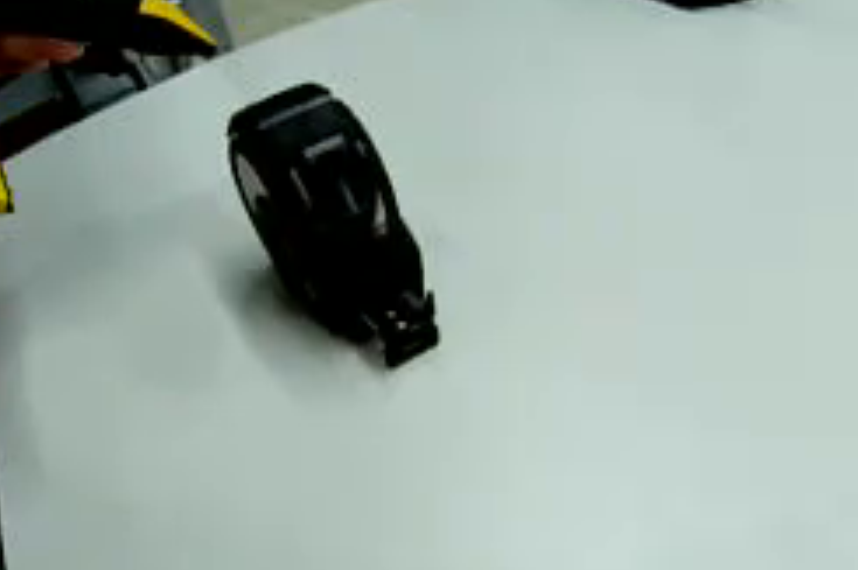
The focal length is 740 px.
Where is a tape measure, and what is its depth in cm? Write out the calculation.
Pixel: (327, 211)
Endpoints: (276, 96), (391, 366)
Size in pixels = sqrt((391 - 276)^2 + (366 - 96)^2) = 293 px
True size: about 11.1 cm
Depth = focal length * true size / size in pixels = 740 * 11.1 / 293 = 28.0 cm
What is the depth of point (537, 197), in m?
0.332
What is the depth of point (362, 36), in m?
0.545
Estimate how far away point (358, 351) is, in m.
0.278
